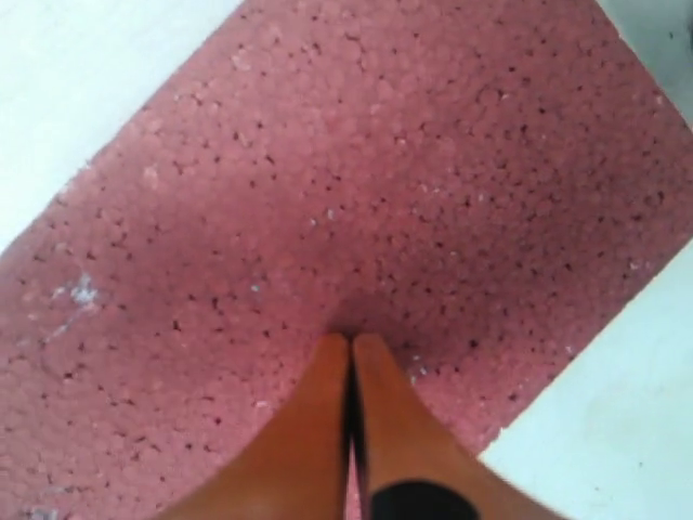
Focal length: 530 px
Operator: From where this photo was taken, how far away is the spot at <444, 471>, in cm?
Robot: 6.8
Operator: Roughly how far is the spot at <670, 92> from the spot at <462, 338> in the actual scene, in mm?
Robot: 122
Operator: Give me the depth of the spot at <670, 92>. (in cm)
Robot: 18.0
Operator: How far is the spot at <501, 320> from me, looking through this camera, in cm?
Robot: 12.5
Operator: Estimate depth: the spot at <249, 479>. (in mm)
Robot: 66
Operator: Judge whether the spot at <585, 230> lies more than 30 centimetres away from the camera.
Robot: No
